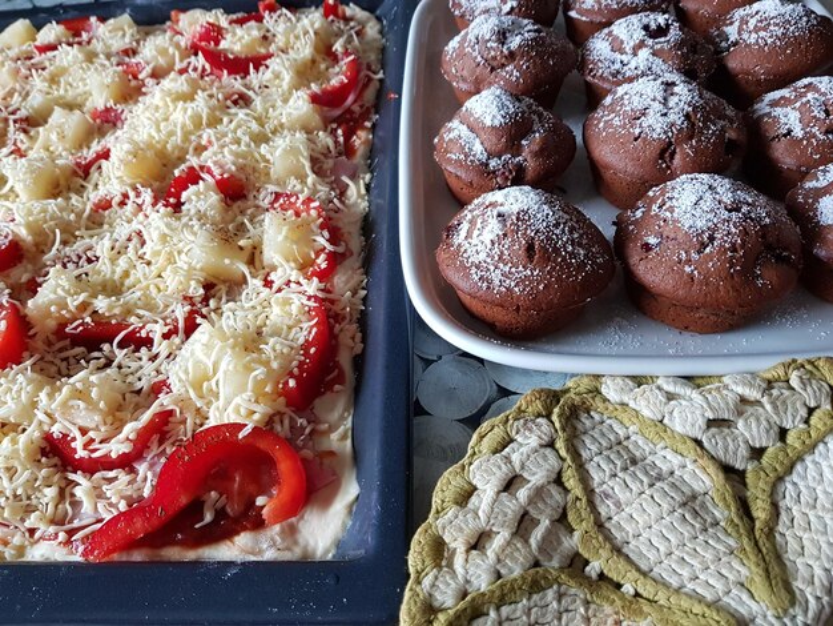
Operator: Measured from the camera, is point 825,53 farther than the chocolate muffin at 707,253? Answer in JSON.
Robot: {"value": true}
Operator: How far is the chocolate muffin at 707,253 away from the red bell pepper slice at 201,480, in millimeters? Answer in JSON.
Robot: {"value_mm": 200}
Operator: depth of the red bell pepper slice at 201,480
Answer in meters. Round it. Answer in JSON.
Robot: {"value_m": 0.41}
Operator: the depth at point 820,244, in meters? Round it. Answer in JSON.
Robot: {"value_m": 0.42}
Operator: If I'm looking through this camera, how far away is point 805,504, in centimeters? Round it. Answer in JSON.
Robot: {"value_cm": 37}
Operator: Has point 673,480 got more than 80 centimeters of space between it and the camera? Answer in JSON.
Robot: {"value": false}
